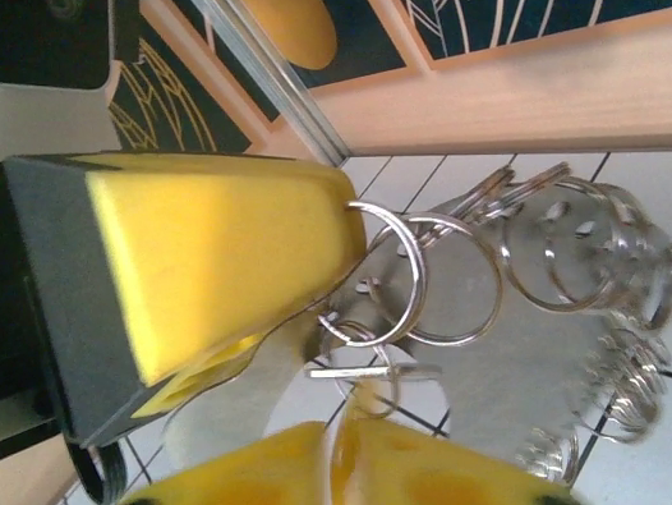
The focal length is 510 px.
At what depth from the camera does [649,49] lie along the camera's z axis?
1.294 feet

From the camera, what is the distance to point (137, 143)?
664 mm

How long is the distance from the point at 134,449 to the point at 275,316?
60.6 centimetres

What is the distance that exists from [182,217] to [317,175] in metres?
0.022

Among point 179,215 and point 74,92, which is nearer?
point 179,215

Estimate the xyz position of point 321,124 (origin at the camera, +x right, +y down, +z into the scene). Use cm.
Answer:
(-2.3, -19.9, 79.0)

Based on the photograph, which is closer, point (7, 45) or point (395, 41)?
point (7, 45)

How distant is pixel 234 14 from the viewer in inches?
27.18

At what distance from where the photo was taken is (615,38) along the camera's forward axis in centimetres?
40.5

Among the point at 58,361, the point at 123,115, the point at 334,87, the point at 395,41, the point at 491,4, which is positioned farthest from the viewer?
the point at 334,87

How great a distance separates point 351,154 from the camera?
82.5cm

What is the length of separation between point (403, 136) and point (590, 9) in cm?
31.7

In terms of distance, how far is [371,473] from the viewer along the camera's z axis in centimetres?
6.9

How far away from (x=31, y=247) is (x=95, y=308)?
2.4cm

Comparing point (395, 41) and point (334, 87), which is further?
point (334, 87)

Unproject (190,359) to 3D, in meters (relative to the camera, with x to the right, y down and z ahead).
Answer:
(-0.022, 0.017, 0.077)

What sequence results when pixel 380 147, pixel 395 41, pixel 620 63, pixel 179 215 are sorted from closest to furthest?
pixel 179 215 < pixel 620 63 < pixel 395 41 < pixel 380 147

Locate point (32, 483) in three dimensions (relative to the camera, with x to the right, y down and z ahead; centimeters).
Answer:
(-39.2, 29.9, 63.9)

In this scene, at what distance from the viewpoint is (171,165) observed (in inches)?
3.35

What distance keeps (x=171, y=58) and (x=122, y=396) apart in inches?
26.79

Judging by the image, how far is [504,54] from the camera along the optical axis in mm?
487

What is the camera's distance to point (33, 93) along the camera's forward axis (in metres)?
0.127
